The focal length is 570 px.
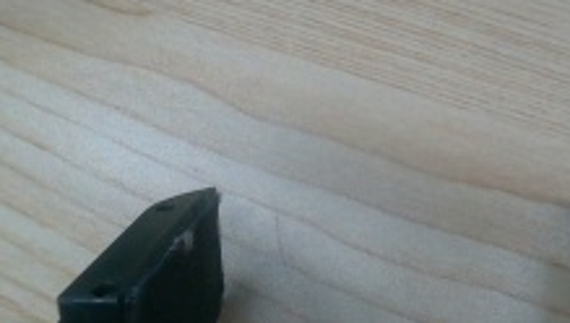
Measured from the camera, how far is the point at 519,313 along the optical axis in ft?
0.320

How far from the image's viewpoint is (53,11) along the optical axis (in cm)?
15.4

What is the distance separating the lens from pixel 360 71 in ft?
0.436

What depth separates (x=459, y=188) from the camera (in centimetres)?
11.3

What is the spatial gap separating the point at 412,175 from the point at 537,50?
0.047m

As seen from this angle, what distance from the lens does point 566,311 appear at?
3.80 inches

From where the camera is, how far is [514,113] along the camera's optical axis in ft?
0.400

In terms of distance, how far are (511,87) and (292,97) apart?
0.050m

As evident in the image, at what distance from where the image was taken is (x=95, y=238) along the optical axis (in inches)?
4.57

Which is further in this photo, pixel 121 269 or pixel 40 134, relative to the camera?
pixel 40 134

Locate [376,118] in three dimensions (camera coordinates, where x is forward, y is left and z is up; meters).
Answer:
(0.125, -0.020, 0.009)

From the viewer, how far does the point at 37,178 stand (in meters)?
0.125

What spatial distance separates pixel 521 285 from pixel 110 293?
7.3cm

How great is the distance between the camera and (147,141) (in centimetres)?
12.8

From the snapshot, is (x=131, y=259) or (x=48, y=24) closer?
(x=131, y=259)

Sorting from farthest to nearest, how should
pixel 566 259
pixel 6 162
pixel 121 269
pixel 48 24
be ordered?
1. pixel 48 24
2. pixel 6 162
3. pixel 566 259
4. pixel 121 269

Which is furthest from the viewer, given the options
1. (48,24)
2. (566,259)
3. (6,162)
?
(48,24)

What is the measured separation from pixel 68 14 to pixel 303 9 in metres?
0.059

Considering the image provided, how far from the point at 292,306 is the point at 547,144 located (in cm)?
6.4

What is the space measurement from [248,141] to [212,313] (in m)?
0.042

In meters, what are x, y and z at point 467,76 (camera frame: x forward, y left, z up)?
(0.129, -0.042, 0.020)

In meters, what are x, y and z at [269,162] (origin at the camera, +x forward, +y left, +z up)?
(0.121, 0.003, 0.000)
